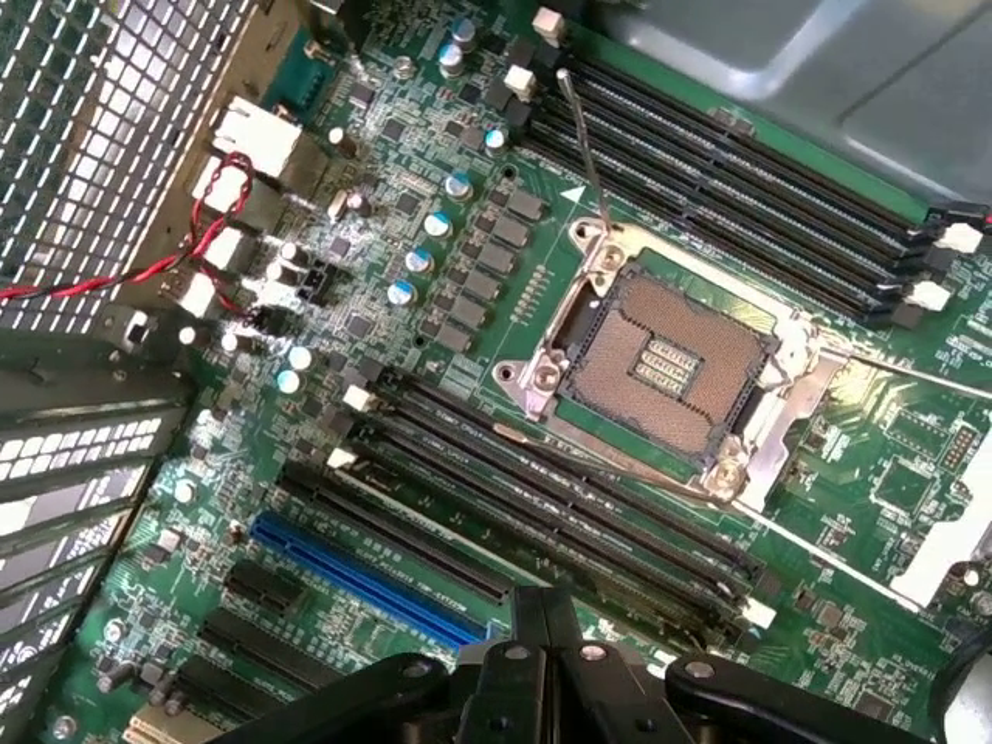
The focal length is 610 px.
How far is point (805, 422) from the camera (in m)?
0.21
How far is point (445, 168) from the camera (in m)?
0.21
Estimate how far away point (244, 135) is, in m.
0.19
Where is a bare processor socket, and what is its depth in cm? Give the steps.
Pixel: (668, 363)
Edge pixels: (592, 326), (743, 406)
Size in the image = √((743 − 592)² + (406 − 326)²) = 171 px
Actual size ≈ 5.8 cm
Depth = focal length × actual size ÷ size in the image = 610 × 5.8 ÷ 171 = 20.7 cm
